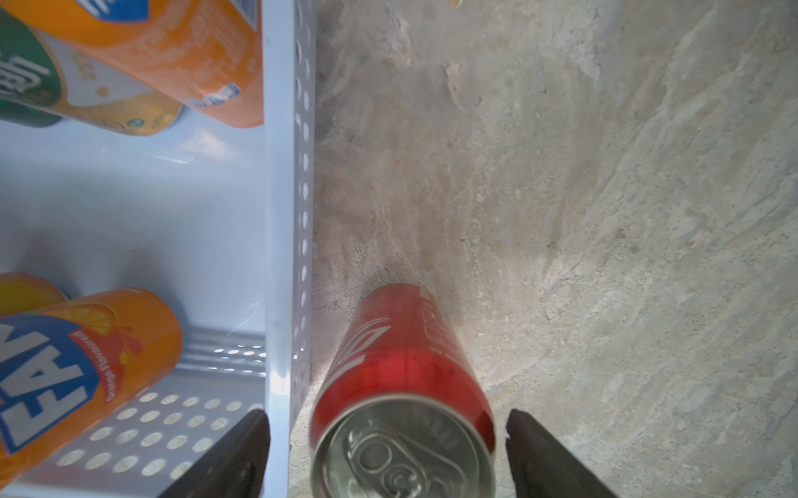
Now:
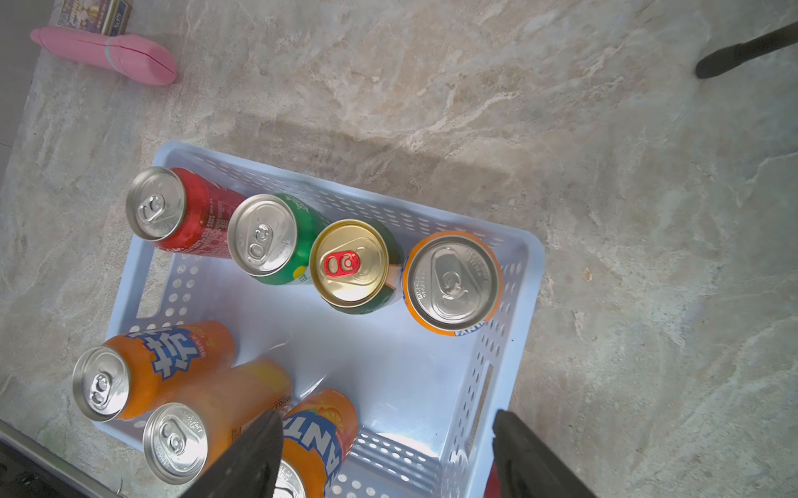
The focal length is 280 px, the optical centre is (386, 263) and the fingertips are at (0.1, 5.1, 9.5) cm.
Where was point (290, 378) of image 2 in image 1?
[63, 291]
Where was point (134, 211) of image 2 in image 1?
out of view
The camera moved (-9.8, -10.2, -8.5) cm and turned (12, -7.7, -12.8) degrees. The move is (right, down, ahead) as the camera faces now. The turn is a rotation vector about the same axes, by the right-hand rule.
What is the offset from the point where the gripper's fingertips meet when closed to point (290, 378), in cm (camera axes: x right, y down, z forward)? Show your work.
Same point in image 1: (63, 291)
Lens distortion: small
Corrected for the turn = (63, 291) rotated by (-12, 7.7, 12.8) degrees = (131, 283)
Disparity in x = 131 - 290 = -159 px
Pixels from centre = 131 - 386 = -255 px
Depth = (focal length * move right - pixels from centre * move ahead) / disparity = (280 * (-9.8) - (-255) * (-8.5)) / (-159) = (-2744 - 2167.5) / (-159) = -4911.5 / (-159) = 30.9 cm
Right of the camera: about -10.5 cm
Down from the camera: about 11.7 cm
Offset = (right, down, depth) - fingertips = (-10.5, 11.7, 30.9) - (0.1, 5.1, 9.5) = (-10.6, 6.6, 21.4) cm
Is that point where the fingertips would close? no
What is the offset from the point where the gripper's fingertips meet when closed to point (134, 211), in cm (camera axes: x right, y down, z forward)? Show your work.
Same point in image 1: out of view, so can't triangulate
Estimated depth: about 22.4 cm
Right of the camera: about -20.1 cm
Down from the camera: about -4.0 cm
Offset = (right, down, depth) - fingertips = (-20.1, -4.0, 22.4) - (0.1, 5.1, 9.5) = (-20.2, -9.1, 12.9) cm
Is that point where the fingertips would close? no
